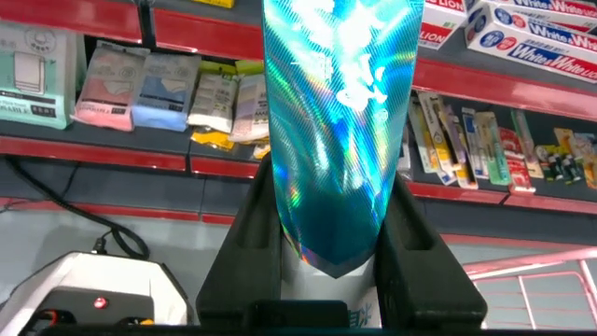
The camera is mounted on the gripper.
Of the pouches seen at (163, 88) and the point at (504, 252), the one nearer the lens is the pouches seen at (163, 88).
Going straight from the pouches seen at (163, 88) to the point at (467, 234) covers 1.21m.
Seen from the camera, the point at (534, 227) lies at a depth of 1.28m.
